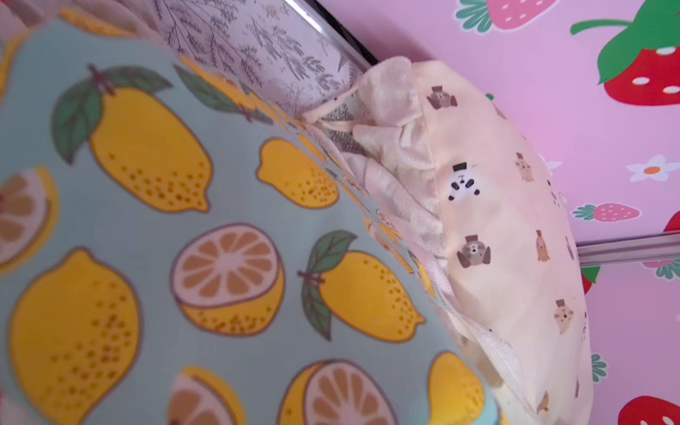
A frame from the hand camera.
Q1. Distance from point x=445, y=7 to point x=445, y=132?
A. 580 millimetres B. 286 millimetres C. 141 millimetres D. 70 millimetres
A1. C

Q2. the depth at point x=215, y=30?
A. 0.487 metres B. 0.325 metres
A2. B

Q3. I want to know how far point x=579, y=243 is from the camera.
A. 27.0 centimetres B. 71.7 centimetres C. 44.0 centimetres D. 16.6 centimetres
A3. B

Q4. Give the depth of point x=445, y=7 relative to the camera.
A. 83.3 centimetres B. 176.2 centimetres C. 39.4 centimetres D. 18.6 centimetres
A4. C

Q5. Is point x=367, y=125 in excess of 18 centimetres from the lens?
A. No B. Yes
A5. B

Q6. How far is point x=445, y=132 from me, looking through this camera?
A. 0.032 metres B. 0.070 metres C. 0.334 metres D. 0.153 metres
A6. C

